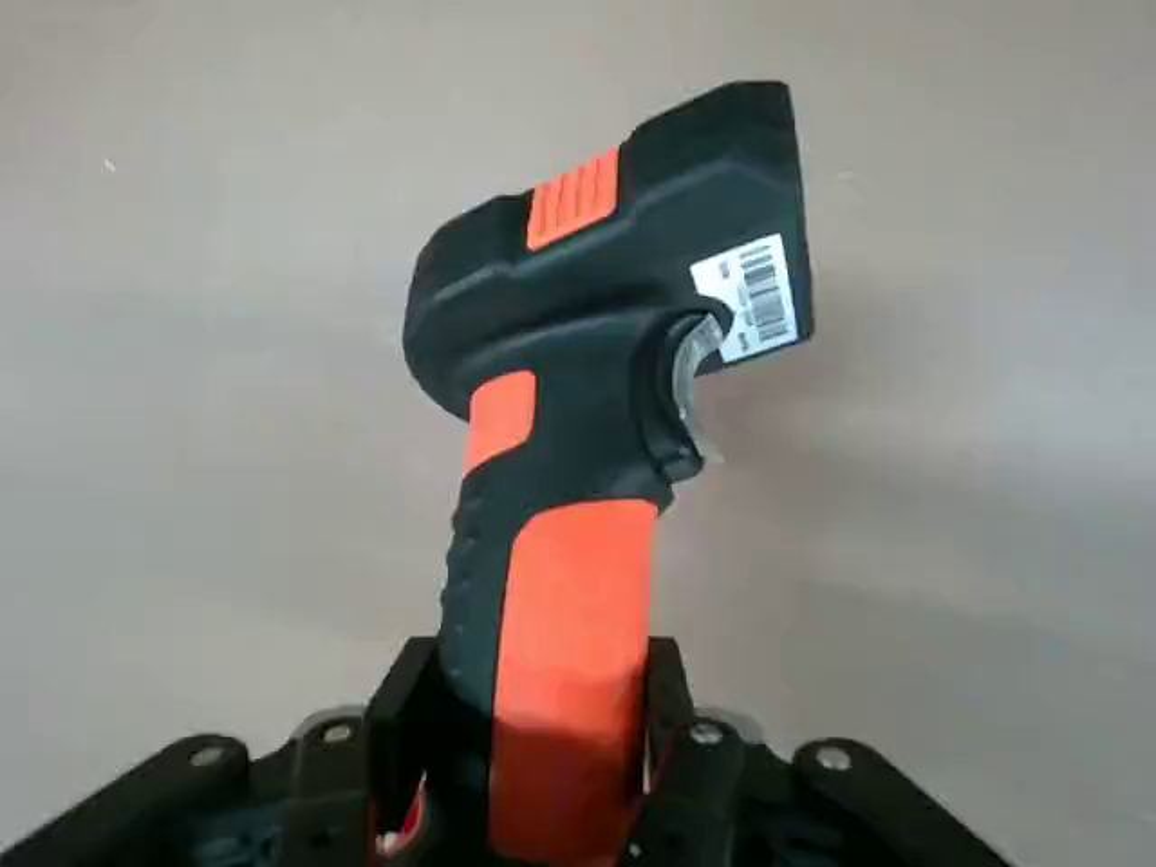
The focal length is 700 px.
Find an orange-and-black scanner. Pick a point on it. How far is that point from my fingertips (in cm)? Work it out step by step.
Where the fingertips would meet: pixel (544, 670), depth ≈ 15.6 cm
Orange-and-black scanner: pixel (571, 302), depth ≈ 13.7 cm
Ahead = object depth - fingertip depth = 13.7 - 15.6 = -1.9 cm
Right of the fingertips ≈ 0.6 cm
Down from the fingertips ≈ -7.8 cm
Straight-line distance = sqrt(ahead^2 + right^2 + down^2) = sqrt((-1.9)^2 + 0.6^2 + (-7.8)^2) = 8.1 cm
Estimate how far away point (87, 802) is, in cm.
9.2
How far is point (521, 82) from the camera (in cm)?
31.1
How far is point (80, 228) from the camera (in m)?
0.354
